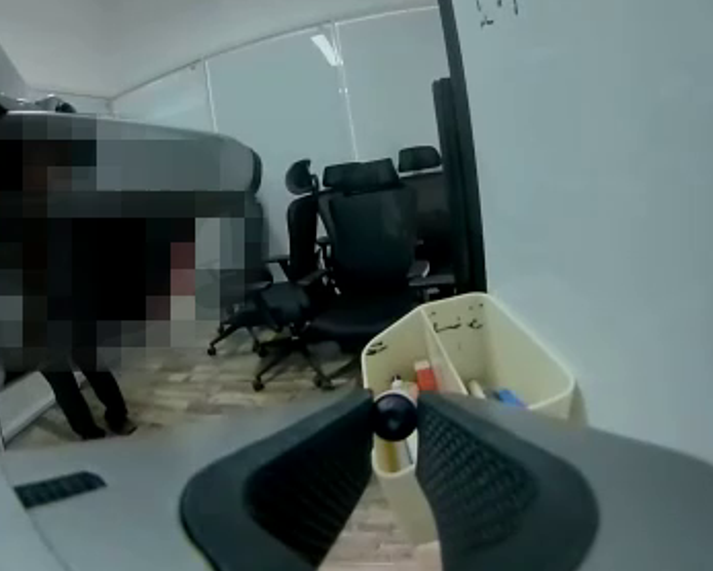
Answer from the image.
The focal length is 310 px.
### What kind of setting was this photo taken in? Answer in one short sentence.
It was taken indoors in an office-like room.

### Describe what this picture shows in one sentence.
A gripper with two dark fingers points toward a cream-colored divided holder by a whiteboard, with black office chairs and a partly pixelated person in the background.

### please estimate depth for the point at (395,415)
Tell me briefly.
0.11m.

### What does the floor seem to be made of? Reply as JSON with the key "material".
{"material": "wood or wood-look planks"}

### Quick one: depth of the marker tray at (518,354)? Answer in a sentence.
The marker tray at (518,354) sits about 0.19m away.

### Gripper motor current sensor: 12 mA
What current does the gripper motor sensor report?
12 mA

### Could you tell me how far apart the marker tray at (518,354) and the point at (395,415) really are? Tell me briefly.
Approximately 0.12m.

### How far back from the lens is the spot at (142,7)? Tell me briefly.
Approximately 1.79m.

